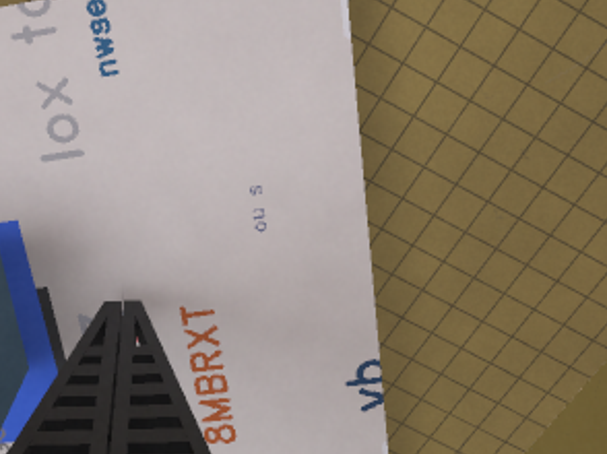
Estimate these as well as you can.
Question: What's the camera depth reading for the spot at pixel x=380, y=161? Reply in plain English.
Answer: The camera is separated from the spot at pixel x=380, y=161 by 151 mm.

Question: What's the camera depth reading for the spot at pixel x=242, y=133? Reply in plain English.
Answer: The camera is separated from the spot at pixel x=242, y=133 by 128 mm.

Question: What's the camera depth reading for the spot at pixel x=387, y=283? Reply in plain English.
Answer: The camera is separated from the spot at pixel x=387, y=283 by 163 mm.

Question: What's the camera depth reading for the spot at pixel x=405, y=413? Reply in plain English.
Answer: The camera is separated from the spot at pixel x=405, y=413 by 178 mm.

Question: What's the camera depth reading for the spot at pixel x=217, y=446? Reply in plain English.
Answer: The camera is separated from the spot at pixel x=217, y=446 by 157 mm.

Question: What's the distance between the spot at pixel x=387, y=283 and the spot at pixel x=242, y=133? Reply in plain English.
Answer: The direct distance between the spot at pixel x=387, y=283 and the spot at pixel x=242, y=133 works out to 58 mm.

